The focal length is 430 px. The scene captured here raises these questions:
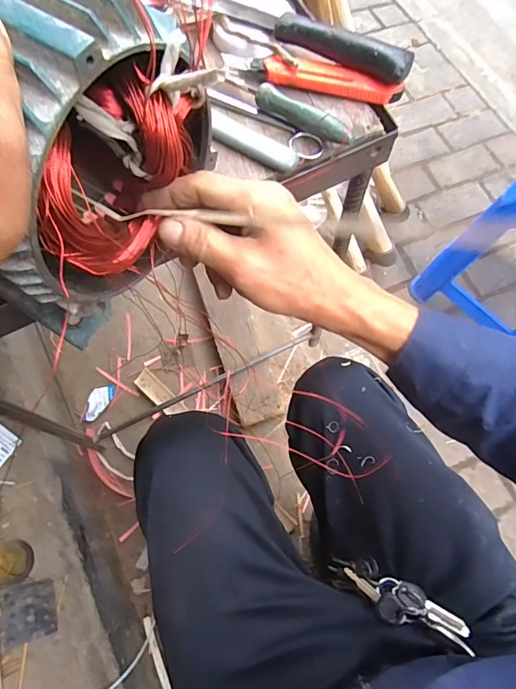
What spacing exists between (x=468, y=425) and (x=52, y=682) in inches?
28.00

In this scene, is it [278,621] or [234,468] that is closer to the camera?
[278,621]

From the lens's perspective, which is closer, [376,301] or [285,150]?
[376,301]

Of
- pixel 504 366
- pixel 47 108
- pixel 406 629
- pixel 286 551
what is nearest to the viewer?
pixel 47 108

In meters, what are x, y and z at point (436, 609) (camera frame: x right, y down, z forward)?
(0.184, 0.274, 0.449)

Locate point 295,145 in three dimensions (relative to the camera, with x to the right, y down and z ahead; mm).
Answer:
(35, -190, 415)

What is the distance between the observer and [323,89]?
1.404 ft

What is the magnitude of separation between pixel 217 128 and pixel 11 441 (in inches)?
24.85

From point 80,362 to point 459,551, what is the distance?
0.800m

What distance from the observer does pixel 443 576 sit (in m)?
0.461

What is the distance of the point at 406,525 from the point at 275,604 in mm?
165

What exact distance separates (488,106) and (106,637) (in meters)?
2.029

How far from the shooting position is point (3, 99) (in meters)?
0.176

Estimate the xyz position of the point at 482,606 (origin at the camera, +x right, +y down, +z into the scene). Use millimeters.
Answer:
(230, 269, 446)

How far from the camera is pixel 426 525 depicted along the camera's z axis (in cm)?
47.9

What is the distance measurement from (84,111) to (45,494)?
670mm

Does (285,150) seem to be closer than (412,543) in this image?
Yes

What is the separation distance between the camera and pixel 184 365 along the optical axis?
0.984 meters

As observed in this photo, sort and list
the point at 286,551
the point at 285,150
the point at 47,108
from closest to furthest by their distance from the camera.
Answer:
the point at 47,108 → the point at 285,150 → the point at 286,551

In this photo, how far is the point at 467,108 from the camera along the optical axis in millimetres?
1653

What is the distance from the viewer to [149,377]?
37.96 inches

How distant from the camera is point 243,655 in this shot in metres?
0.423

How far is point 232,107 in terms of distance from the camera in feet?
1.410
